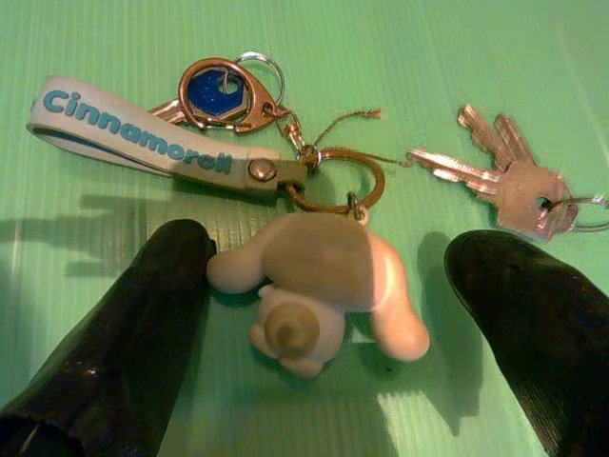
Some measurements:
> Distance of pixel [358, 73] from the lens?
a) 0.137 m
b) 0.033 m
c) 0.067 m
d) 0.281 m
a
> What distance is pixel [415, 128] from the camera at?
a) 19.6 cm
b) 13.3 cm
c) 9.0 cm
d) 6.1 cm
b
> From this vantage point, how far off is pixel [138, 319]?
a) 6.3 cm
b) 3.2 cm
a
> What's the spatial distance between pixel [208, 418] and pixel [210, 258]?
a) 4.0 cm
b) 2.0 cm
a
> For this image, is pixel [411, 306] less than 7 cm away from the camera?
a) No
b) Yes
a
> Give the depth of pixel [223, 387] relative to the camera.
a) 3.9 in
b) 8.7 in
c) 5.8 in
a
